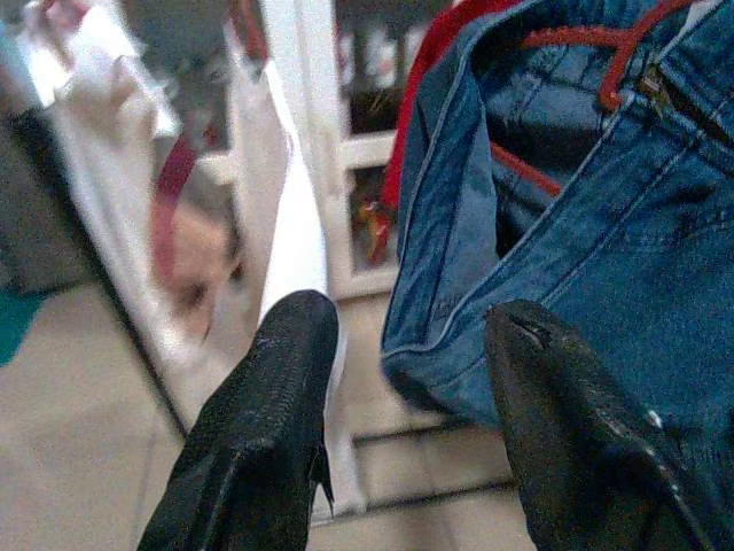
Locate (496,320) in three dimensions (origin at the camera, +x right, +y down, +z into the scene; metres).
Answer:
(0.026, 0.009, 0.095)

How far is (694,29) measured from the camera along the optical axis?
19.1cm

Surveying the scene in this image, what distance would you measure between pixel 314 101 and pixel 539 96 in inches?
27.57

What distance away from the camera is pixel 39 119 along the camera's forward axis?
41.9 cm

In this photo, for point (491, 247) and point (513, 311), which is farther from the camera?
point (491, 247)

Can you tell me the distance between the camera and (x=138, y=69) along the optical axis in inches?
13.21

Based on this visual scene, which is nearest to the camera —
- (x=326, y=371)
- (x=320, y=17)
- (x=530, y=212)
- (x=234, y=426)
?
(x=234, y=426)

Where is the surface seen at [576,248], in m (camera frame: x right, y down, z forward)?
(0.109, -0.016, 0.246)

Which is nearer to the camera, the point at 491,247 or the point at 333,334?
the point at 333,334

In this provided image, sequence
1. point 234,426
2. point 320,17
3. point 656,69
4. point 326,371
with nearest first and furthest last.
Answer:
point 234,426, point 326,371, point 656,69, point 320,17

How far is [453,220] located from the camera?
324 millimetres

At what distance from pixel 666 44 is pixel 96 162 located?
46.2 cm

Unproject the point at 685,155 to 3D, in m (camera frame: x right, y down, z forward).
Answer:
(0.145, -0.056, 0.211)

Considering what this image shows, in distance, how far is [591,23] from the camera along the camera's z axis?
0.876 ft

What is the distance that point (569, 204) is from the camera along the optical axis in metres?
0.239

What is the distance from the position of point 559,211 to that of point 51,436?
3.486 feet

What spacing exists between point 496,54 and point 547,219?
0.125m

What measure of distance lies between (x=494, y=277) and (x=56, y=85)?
0.404 m

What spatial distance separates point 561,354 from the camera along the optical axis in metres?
0.074

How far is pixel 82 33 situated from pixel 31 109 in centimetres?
12.6

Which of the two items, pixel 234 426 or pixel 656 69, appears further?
pixel 656 69

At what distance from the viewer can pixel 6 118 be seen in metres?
0.403

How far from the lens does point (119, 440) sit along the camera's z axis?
36.22 inches
